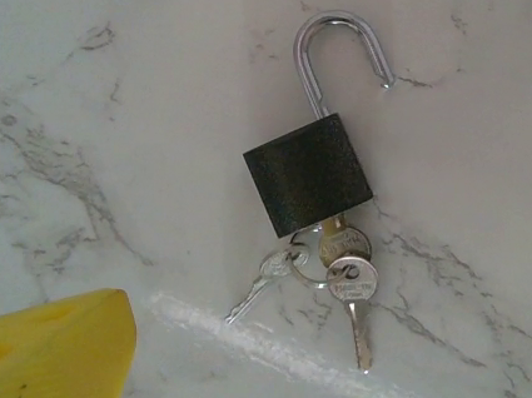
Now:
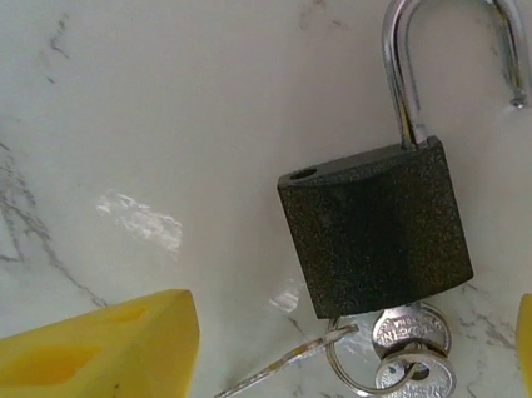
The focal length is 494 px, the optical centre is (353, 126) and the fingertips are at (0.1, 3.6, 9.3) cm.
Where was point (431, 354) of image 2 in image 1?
[358, 257]
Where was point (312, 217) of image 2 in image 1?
[264, 168]
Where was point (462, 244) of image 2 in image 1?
[361, 175]
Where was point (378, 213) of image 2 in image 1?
[302, 159]
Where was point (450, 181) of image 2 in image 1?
[346, 136]
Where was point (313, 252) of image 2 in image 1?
[268, 191]
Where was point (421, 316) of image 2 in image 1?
[348, 232]
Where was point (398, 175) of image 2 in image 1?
[310, 134]
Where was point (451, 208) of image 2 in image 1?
[349, 152]
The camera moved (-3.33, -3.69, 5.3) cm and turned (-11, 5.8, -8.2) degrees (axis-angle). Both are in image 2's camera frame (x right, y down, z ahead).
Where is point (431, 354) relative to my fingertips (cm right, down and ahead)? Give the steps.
Match in image 1: (358, 257)
Lens distortion: small
Corrected for the turn = (358, 257) rotated by (11, -5.8, 8.2) degrees = (297, 156)
Disparity in y = 156 − 354 = -198 px
Pixels from centre = 156 − 126 = 30 px
Depth = (focal length × move down − pixels from centre × move ahead) ÷ disparity = (494 × (-3.69) − 30 × 5.3) ÷ (-198) = (-1822.86 − 159) ÷ (-198) = -1981.86 ÷ (-198) = 10.0 cm
Right of the camera = (x − centre x) × depth ÷ focal length = (431 − 353) × 10.0 ÷ 494 = 1.6 cm
Down from the camera = (y − centre y) × depth ÷ focal length = (354 − 126) × 10.0 ÷ 494 = 4.6 cm
Offset = (right, down, depth) − fingertips = (1.6, 4.6, 10.0) − (0.1, 3.6, 9.3) = (1.5, 1.0, 0.7) cm
Is that point where the fingertips would close? maybe
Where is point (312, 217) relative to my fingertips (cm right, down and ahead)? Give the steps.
Match in image 1: (264, 168)
Lens distortion: small
Corrected for the turn = (264, 168) rotated by (11, -5.8, 8.2) degrees = (212, 56)
Disparity in y = 56 − 217 = -161 px
Pixels from centre = 56 − 126 = -70 px
Depth = (focal length × move down − pixels from centre × move ahead) ÷ disparity = (494 × (-3.69) − (-70) × 5.3) ÷ (-161) = (-1822.86 − (-371)) ÷ (-161) = -1451.86 ÷ (-161) = 9.0 cm
Right of the camera = (x − centre x) × depth ÷ focal length = (312 − 353) × 9.0 ÷ 494 = -0.7 cm
Down from the camera = (y − centre y) × depth ÷ focal length = (217 − 126) × 9.0 ÷ 494 = 1.7 cm
Offset = (right, down, depth) − fingertips = (-0.7, 1.7, 9.0) − (0.1, 3.6, 9.3) = (-0.8, -1.9, -0.3) cm
Is that point where the fingertips would close? no
